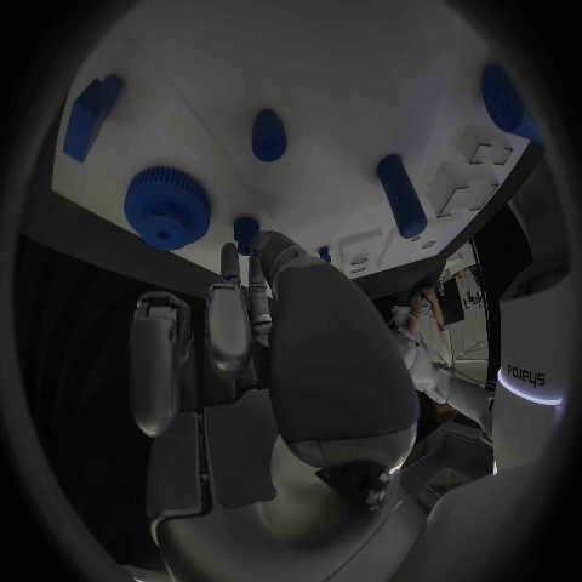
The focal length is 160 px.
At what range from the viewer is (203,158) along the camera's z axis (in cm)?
7.3

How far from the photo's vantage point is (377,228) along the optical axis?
6.52 inches

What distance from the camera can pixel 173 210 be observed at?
8.0 centimetres

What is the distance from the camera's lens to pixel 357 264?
0.238 metres

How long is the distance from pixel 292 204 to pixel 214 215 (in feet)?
0.207

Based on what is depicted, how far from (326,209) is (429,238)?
193 millimetres

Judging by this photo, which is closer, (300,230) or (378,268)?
(300,230)

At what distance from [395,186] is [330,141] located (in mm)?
40

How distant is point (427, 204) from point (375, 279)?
10.36 inches

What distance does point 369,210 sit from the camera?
0.445 feet

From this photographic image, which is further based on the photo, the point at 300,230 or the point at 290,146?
the point at 300,230

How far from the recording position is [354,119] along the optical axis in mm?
54

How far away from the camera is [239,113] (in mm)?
48

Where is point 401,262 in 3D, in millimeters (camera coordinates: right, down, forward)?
(229, -46, 276)

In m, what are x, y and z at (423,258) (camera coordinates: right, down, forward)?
(0.297, -0.056, 0.278)

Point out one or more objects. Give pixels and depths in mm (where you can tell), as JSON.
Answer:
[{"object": "blue block", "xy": [91, 115]}, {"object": "longer blue cylinder", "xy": [401, 195], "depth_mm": 67}, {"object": "blue gear", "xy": [167, 206], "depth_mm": 77}, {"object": "small blue peg", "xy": [247, 232], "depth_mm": 127}, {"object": "short blue cylinder", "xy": [268, 135], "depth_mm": 48}]

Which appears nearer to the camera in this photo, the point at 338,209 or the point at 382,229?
the point at 338,209

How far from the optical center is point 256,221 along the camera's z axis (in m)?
0.131
